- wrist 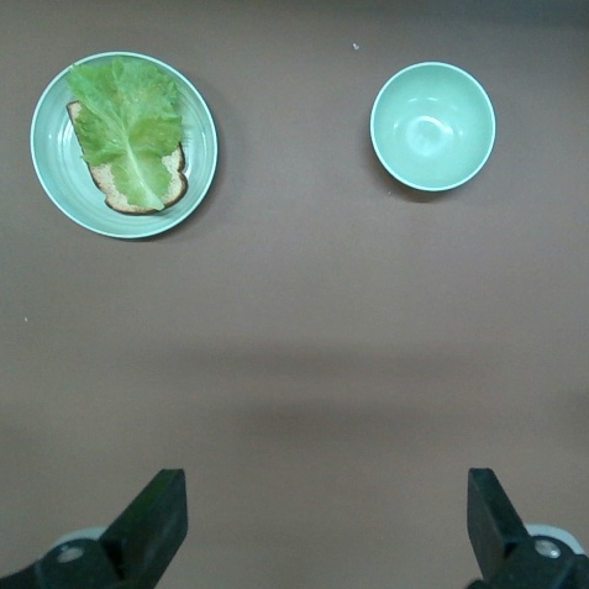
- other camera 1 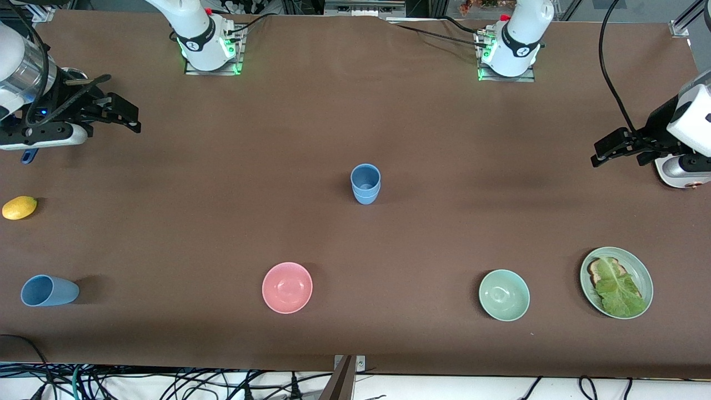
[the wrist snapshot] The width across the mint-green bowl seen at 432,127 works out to 13.6 cm.
